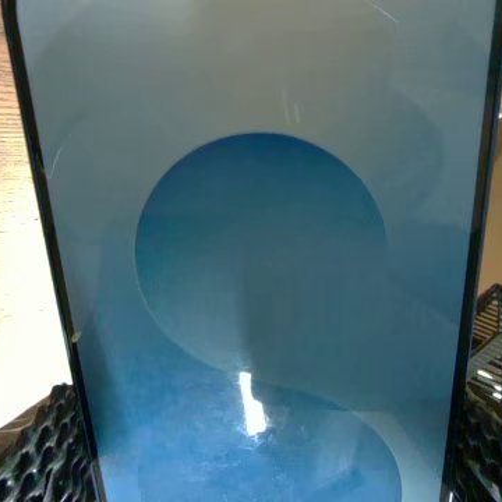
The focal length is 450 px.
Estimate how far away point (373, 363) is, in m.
0.085
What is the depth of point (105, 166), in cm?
7.5
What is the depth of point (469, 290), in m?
0.081
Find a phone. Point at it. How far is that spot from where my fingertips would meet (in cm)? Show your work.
Where the fingertips would meet: pixel (268, 411), depth ≈ 9.5 cm
Phone: pixel (261, 131), depth ≈ 7.4 cm
Ahead = object depth − fingertip depth = 7.4 − 9.5 = -2.1 cm
Right of the fingertips ≈ -0.1 cm
Down from the fingertips ≈ -5.3 cm
Total distance = √(ahead² + right² + down²) = √((-2.1)² + (-0.1)² + (-5.3)²) = 5.7 cm
